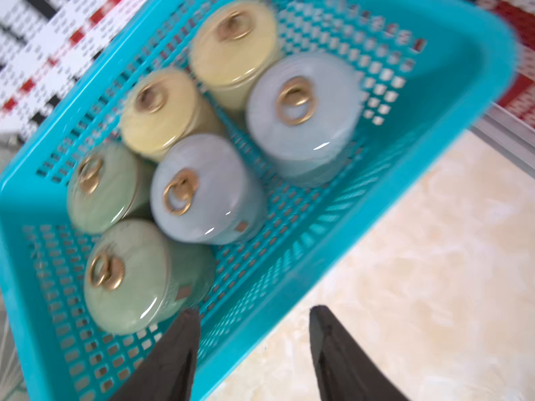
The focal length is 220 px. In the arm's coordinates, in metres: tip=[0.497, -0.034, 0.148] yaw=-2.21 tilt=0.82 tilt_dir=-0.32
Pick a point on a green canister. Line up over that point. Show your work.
Green canister: pixel (147, 274)
Where the gripper would land: (266, 316)
Offset right in the image ~ -0.093 m
Offset up in the image ~ 0.018 m
Image right, in the arm's axes = (cos(yaw), sin(yaw)) = (cos(-2.21), sin(-2.21)) = (-0.597, -0.803)
Image up, in the arm's axes = (-sin(yaw), cos(yaw)) = (0.803, -0.597)
Move = offset right * image right + offset up * image up = -0.093 * (-0.597, -0.803) + 0.018 * (0.803, -0.597) = (0.070, 0.064) m
Goal = tip + move = (0.497, -0.034) + (0.070, 0.064) = (0.567, 0.030) m
Length of the move = sqrt(0.070**2 + 0.064**2) = 0.095 m
Already lined up (within 0.02 m)? 0.095 >= 0.02, so no
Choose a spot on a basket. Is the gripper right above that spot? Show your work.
Basket: pixel (431, 85)
Where the gripper would land: (266, 316)
Offset right in the image ~ 0.108 m
Offset up in the image ~ 0.134 m
Image right, in the arm's axes = (cos(yaw), sin(yaw)) = (cos(-2.21), sin(-2.21)) = (-0.597, -0.803)
Image up, in the arm's axes = (-sin(yaw), cos(yaw)) = (0.803, -0.597)
Move = offset right * image right + offset up * image up = 0.108 * (-0.597, -0.803) + 0.134 * (0.803, -0.597) = (0.043, -0.167) m
Goal = tip + move = (0.497, -0.034) + (0.043, -0.167) = (0.540, -0.201) m
Length of the move = sqrt(0.043**2 + (-0.167)**2) = 0.172 m
Lined up (within 0.02 m)? 0.172 >= 0.02, so no
